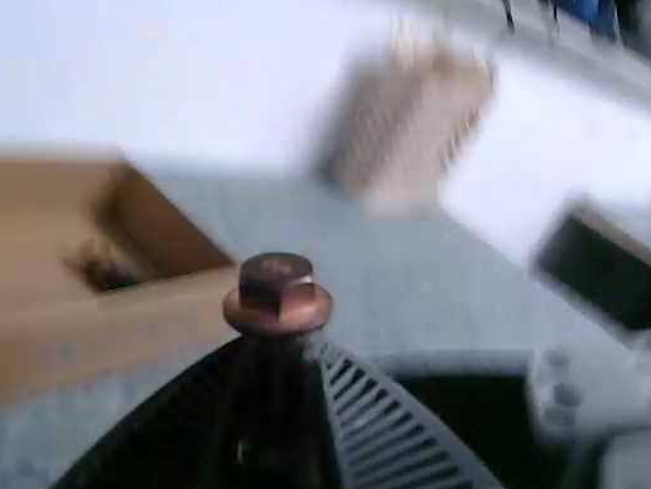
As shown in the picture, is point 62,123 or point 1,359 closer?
point 1,359

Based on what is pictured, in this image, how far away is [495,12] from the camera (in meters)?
0.649

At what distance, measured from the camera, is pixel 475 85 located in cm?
58.0

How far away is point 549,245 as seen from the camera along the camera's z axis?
114.1 cm

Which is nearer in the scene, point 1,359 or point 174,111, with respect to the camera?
point 1,359

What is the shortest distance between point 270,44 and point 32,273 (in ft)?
0.973

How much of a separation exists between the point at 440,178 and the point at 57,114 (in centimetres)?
39.8

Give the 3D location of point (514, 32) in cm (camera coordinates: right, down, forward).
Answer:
(21.8, -24.5, 68.2)

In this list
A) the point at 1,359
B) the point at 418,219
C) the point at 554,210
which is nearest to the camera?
the point at 1,359

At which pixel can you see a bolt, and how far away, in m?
(276, 295), 0.117 m

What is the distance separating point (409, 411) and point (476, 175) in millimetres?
763

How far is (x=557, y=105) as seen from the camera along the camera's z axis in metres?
0.836

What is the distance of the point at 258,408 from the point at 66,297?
0.222m

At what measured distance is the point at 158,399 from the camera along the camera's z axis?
10.5 centimetres

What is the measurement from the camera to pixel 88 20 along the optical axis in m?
0.406

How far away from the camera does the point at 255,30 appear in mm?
489

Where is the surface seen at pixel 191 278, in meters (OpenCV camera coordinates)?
(-0.084, 0.021, 0.353)

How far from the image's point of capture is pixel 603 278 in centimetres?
117.5
